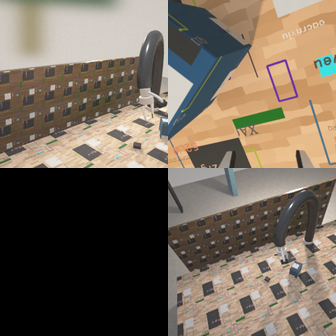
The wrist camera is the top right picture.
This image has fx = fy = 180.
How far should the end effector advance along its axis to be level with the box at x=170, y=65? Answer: about 0.8in
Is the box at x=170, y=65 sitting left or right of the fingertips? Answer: left
